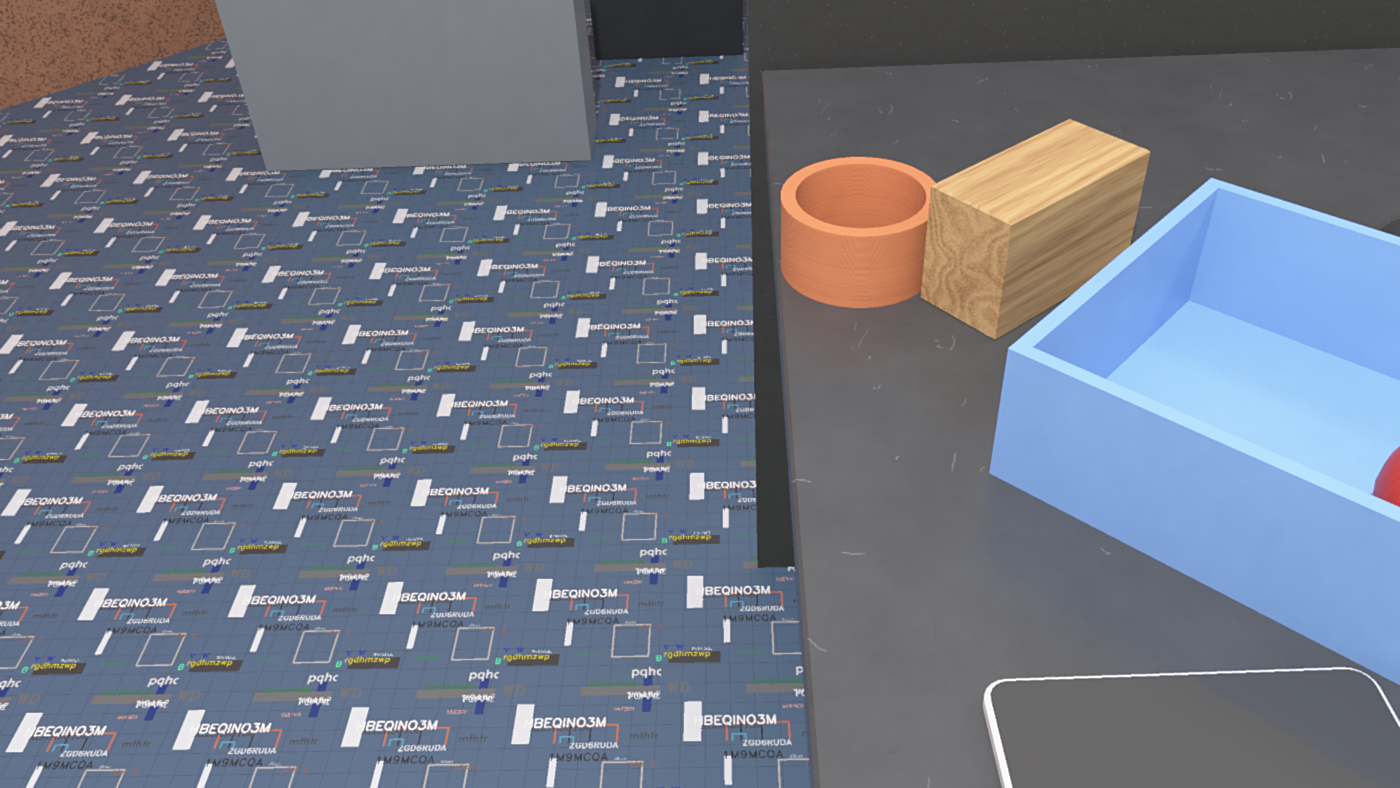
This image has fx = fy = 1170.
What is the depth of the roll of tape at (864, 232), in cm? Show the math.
Physical size ≈ 8.2 cm
Edge pixels: (781, 221), (925, 241)
Size in pixels = sqrt((925 - 781)^2 + (241 - 221)^2) = 145 px
Depth = focal length * physical size / size in pixels = 1170 * 8.2 / 145 = 66.2 cm
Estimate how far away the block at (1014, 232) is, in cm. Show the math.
Physical size ≈ 14.4 cm
Edge pixels: (922, 287), (1149, 153)
Size in pixels = sqrt((1149 - 922)^2 + (287 - 153)^2) = 264 px
Depth = focal length * physical size / size in pixels = 1170 * 14.4 / 264 = 63.8 cm
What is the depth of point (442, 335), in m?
1.730
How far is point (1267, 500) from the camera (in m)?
0.463
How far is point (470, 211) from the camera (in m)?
2.013
